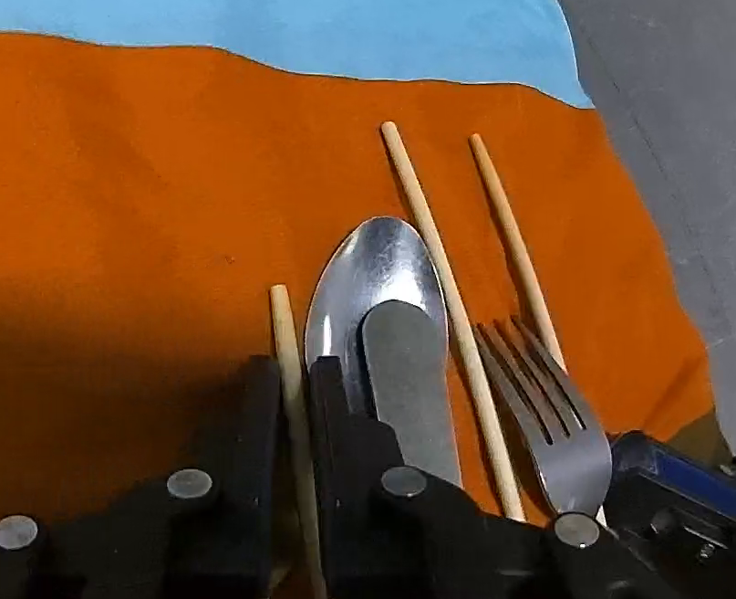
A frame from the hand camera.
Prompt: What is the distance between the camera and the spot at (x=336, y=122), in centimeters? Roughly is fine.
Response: About 15 centimeters

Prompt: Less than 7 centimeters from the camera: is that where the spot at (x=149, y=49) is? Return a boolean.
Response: False

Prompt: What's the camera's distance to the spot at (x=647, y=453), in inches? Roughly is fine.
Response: About 6 inches

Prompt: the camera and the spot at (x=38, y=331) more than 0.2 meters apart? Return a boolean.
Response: False

